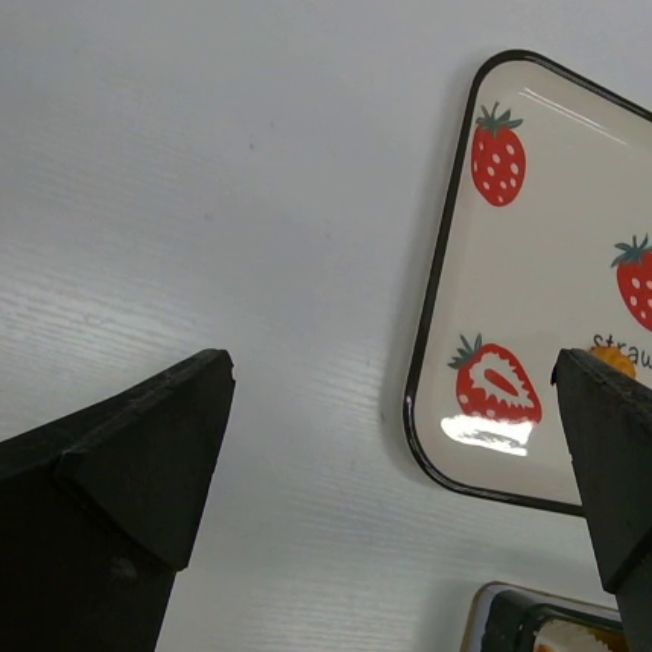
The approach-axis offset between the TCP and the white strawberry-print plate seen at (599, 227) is 19.3 cm.
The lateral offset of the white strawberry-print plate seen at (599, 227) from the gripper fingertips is 12.5 cm to the right.
